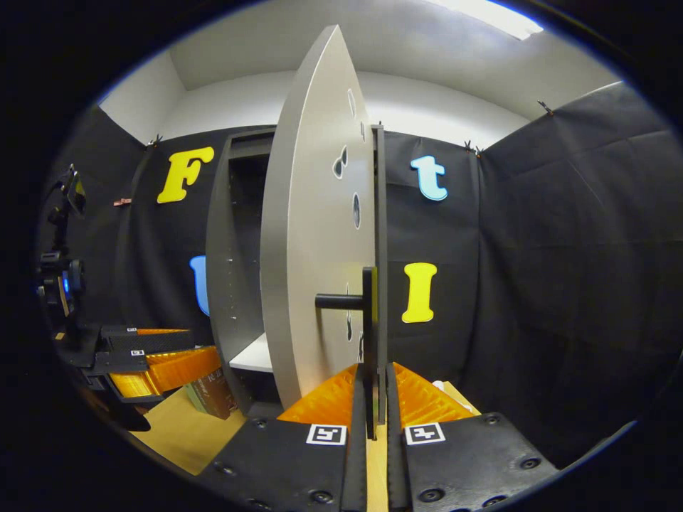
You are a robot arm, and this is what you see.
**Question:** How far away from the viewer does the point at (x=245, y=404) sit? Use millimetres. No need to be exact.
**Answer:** Looks like 460 mm.

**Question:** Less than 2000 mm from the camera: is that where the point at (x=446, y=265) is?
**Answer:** Yes.

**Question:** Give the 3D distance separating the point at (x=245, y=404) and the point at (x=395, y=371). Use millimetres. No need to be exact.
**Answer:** ~600 mm

